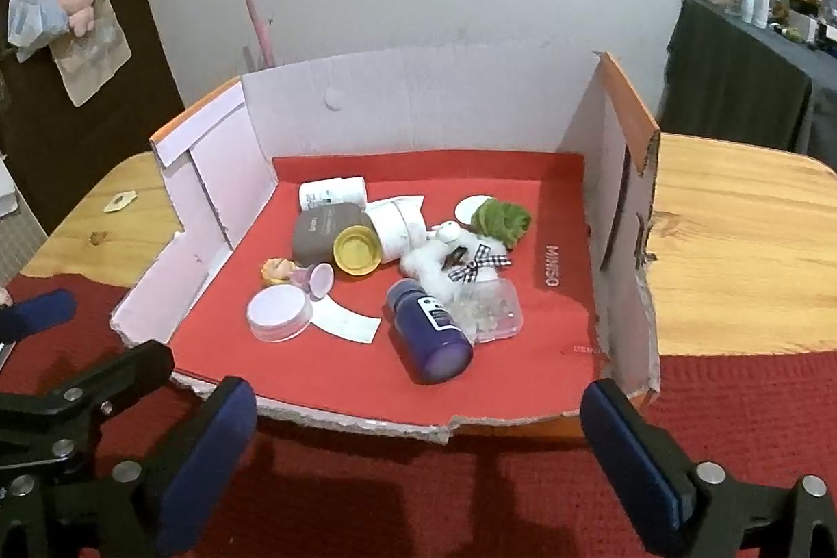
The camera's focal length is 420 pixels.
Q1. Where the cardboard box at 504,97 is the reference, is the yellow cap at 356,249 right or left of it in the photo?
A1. Left

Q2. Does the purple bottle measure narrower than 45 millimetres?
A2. Yes

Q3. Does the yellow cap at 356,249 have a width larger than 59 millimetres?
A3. No

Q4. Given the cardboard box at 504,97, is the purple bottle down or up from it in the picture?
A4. Down

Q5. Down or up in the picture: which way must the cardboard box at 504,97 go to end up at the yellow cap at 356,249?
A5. Down

